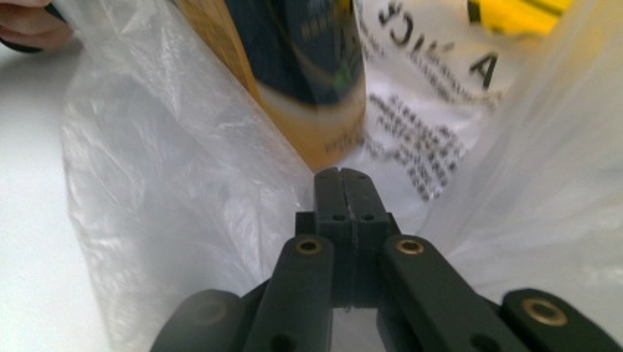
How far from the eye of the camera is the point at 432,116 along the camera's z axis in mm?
161

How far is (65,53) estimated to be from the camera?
215mm

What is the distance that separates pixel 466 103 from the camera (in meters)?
0.164

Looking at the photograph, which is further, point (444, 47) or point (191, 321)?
point (444, 47)

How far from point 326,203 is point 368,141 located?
0.079 metres

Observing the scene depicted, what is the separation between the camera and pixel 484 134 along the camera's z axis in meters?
0.160

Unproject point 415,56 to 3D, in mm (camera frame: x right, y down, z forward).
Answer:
(55, -64, 169)

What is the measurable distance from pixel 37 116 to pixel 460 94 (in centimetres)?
24.0

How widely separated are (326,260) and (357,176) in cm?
5.0

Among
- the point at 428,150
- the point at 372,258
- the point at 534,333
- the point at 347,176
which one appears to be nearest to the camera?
the point at 534,333

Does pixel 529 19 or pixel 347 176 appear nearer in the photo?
pixel 347 176

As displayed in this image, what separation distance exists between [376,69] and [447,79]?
0.121 ft

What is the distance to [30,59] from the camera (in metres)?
0.216

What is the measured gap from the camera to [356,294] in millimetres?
80

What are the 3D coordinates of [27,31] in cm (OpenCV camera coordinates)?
(-15.4, -7.9, 17.3)

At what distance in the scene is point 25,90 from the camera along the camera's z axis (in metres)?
0.200

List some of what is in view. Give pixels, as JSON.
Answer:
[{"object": "amber bottle", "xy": [309, 81]}]

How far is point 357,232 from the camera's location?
0.260ft
